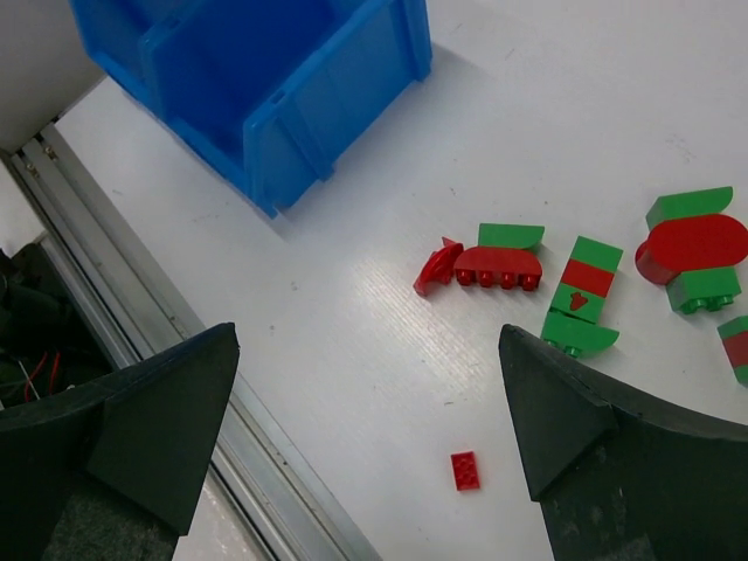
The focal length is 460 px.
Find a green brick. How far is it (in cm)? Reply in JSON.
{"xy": [590, 251], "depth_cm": 32.3}
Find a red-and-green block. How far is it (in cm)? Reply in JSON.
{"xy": [731, 339], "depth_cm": 30.3}
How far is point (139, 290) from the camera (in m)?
0.449
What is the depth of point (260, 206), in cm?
38.1
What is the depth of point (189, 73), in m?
0.412
